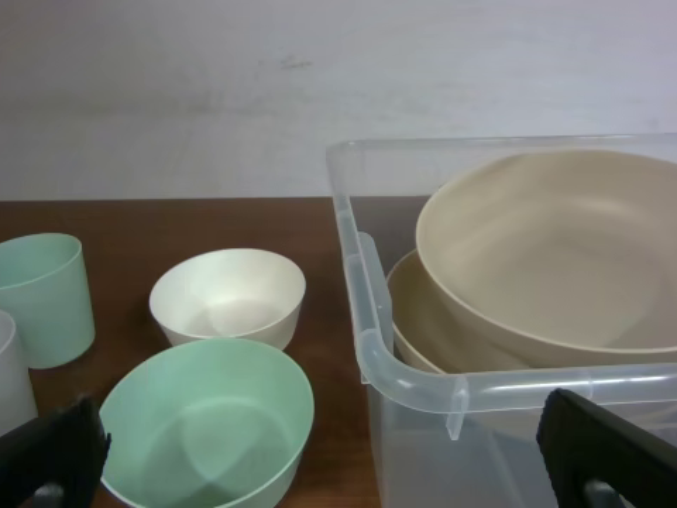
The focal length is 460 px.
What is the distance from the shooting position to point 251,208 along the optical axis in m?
0.600

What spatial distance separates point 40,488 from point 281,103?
55.0cm

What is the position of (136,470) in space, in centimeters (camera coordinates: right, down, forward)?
(-11.7, 12.5, 25.9)

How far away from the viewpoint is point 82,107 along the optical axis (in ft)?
1.882

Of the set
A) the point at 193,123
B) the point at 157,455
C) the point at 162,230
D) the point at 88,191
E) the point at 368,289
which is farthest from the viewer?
the point at 88,191

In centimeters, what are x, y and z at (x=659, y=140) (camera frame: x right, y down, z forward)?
(26.9, -9.5, 38.7)

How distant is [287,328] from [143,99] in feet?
1.304

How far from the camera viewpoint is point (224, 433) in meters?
0.290

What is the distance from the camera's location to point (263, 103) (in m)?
0.573

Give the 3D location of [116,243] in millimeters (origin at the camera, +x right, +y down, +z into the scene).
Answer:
(-256, -12, 520)

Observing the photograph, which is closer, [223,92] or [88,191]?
[223,92]

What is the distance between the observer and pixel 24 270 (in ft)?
1.133

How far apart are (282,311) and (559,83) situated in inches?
17.62

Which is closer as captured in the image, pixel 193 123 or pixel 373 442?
pixel 373 442

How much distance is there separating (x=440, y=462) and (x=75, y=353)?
289mm

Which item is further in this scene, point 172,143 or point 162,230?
point 172,143

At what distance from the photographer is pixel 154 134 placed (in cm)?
59.1

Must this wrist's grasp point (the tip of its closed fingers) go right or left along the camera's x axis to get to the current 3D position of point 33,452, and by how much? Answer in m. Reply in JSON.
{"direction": "left", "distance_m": 0.045}

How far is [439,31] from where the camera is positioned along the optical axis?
1.755 feet

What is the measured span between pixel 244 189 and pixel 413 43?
285 mm

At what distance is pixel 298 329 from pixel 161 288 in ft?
0.377

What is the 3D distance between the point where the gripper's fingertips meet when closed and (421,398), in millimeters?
68

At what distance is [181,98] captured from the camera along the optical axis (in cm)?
56.8

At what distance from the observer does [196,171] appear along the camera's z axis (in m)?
0.616

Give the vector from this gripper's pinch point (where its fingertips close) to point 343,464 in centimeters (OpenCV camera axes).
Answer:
(0.6, 9.3, 18.0)

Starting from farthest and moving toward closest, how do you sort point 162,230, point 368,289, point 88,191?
point 88,191
point 162,230
point 368,289

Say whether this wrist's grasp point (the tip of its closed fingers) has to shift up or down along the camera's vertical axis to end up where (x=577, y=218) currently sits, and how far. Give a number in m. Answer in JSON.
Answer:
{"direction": "up", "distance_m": 0.059}
